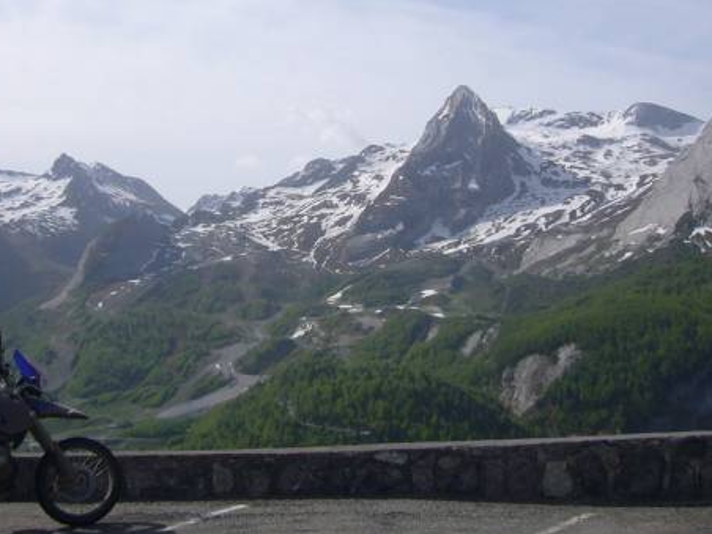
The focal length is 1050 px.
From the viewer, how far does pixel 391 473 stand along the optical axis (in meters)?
13.7

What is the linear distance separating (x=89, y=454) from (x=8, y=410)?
1.14 metres

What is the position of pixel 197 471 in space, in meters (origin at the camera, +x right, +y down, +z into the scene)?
(-2.09, 2.69, 14.00)

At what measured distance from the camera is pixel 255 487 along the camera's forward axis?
13.9m

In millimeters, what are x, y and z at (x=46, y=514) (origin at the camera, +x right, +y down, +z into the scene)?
(-3696, 2942, 12628)

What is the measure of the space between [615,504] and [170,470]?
5650 millimetres

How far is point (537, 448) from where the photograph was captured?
13443mm

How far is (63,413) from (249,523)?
2531 mm

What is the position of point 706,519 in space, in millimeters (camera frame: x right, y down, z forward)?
(3868, 2774, 12043)

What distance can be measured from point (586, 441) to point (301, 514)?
11.9 feet

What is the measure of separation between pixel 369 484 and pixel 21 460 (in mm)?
4531

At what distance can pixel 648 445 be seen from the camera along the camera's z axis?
43.4ft

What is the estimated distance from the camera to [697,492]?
13.1 meters

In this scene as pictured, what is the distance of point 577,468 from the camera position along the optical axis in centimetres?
1332

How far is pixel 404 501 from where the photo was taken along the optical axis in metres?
13.3

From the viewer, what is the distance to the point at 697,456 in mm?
13123

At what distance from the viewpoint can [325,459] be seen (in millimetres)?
13896

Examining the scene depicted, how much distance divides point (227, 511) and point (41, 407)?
2678 mm
